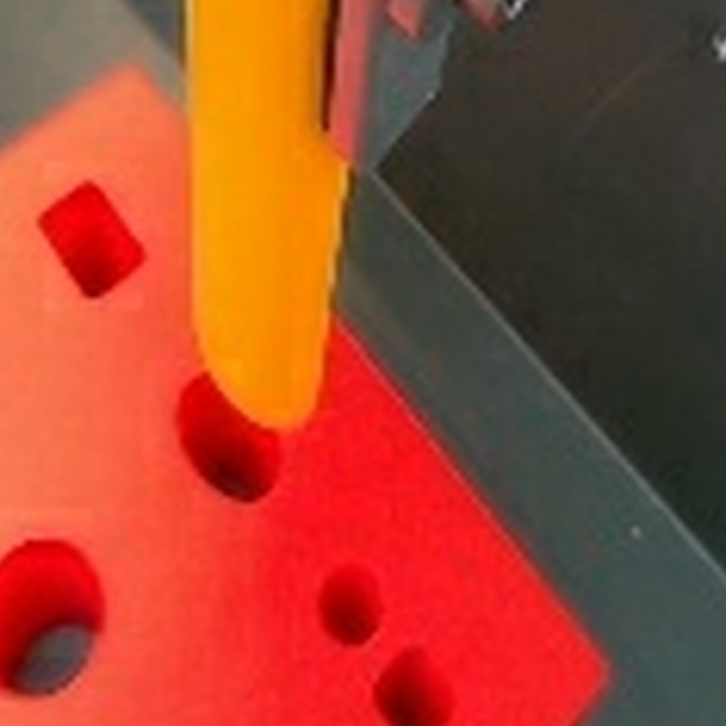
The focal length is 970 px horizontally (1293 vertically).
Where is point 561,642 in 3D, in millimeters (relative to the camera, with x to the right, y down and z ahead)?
(53, 57, 286)

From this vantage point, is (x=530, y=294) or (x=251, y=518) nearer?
(x=251, y=518)

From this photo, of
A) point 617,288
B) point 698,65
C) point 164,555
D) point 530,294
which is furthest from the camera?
point 530,294

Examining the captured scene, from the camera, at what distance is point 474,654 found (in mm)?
281

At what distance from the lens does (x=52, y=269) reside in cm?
31.6

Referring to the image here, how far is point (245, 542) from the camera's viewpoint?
286 millimetres

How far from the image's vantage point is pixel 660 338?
1.139ft

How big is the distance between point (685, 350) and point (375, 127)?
231 mm

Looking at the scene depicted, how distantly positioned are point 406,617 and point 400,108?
0.541ft

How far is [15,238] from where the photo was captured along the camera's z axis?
31.9 cm

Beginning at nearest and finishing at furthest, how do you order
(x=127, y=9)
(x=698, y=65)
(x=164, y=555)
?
(x=164, y=555) < (x=698, y=65) < (x=127, y=9)

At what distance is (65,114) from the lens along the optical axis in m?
0.344

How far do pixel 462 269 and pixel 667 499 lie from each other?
0.318 feet

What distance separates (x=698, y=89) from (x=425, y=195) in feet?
0.384

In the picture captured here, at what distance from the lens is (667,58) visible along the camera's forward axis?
0.316m

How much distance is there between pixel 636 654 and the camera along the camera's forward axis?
1.118ft

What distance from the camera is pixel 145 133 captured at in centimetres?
34.5

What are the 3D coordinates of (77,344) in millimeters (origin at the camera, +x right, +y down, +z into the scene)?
(-92, -4, 305)

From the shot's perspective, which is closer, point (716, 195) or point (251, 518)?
point (251, 518)

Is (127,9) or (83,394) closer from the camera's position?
(83,394)

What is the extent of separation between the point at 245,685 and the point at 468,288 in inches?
6.62

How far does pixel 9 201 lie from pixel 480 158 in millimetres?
176

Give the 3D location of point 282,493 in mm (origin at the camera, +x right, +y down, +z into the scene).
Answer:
(-25, 29, 293)
